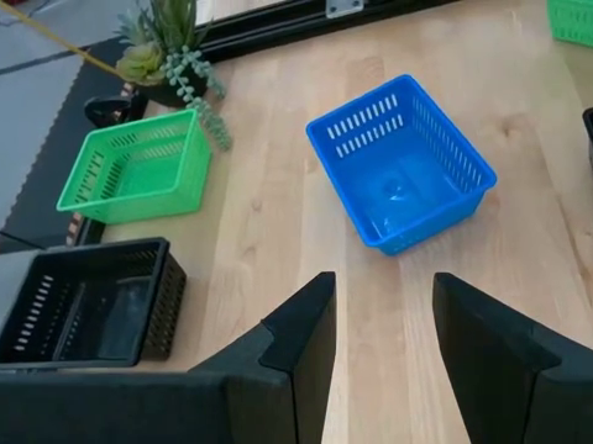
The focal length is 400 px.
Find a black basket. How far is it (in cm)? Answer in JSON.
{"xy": [95, 307], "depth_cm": 40.8}
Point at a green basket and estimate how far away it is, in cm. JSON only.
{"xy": [137, 178], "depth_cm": 48.8}
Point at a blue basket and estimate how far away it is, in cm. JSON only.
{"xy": [412, 176], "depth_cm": 39.0}
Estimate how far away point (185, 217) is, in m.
0.446
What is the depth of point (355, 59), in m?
0.500
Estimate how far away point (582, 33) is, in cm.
40.6
